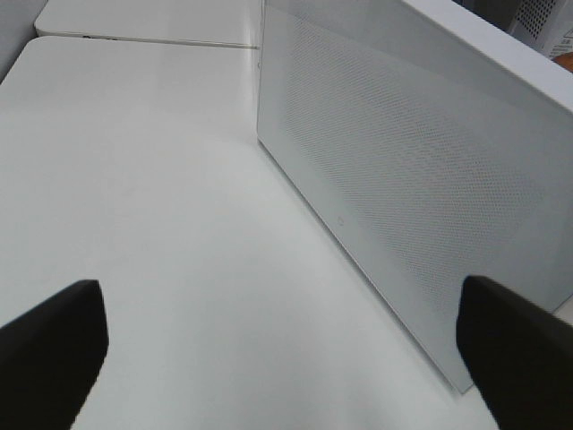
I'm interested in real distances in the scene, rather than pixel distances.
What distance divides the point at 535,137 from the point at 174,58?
54.3 centimetres

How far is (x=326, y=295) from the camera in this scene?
0.41 metres

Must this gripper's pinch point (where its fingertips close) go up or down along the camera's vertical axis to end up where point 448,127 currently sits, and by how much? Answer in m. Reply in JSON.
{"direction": "up", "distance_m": 0.073}

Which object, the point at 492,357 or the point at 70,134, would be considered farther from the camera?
the point at 70,134

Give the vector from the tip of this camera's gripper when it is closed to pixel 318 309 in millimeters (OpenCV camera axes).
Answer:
(30, 70, 275)

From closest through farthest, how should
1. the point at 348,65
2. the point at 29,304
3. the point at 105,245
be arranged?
1. the point at 348,65
2. the point at 29,304
3. the point at 105,245

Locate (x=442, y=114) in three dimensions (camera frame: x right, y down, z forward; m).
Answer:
(0.096, -0.049, 0.269)

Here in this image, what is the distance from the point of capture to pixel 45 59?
0.63m

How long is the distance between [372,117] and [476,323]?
23.6 centimetres

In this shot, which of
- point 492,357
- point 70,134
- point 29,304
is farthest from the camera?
point 70,134

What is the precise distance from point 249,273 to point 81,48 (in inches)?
17.87

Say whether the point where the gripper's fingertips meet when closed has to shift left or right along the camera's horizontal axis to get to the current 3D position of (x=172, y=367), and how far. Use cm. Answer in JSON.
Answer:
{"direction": "left", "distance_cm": 8.9}

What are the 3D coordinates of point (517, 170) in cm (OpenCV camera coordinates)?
(12.4, -1.3, 23.6)

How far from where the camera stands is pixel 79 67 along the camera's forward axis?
0.62 m

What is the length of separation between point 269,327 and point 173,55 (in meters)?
0.45

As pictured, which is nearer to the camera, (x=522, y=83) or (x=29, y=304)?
(x=522, y=83)

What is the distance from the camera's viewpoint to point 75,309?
0.339 ft

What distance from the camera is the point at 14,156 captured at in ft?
1.63

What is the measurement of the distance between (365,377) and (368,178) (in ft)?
0.53

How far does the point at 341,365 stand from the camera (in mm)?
364

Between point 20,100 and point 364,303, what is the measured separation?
1.599 ft

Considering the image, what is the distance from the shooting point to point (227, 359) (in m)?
0.36

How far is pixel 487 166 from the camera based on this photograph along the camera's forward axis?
25.3 cm

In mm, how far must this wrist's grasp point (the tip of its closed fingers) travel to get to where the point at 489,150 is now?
180

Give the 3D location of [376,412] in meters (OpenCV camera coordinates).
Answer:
(0.070, 0.166, 0.341)

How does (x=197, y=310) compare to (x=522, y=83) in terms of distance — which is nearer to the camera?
(x=522, y=83)

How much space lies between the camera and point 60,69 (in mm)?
612
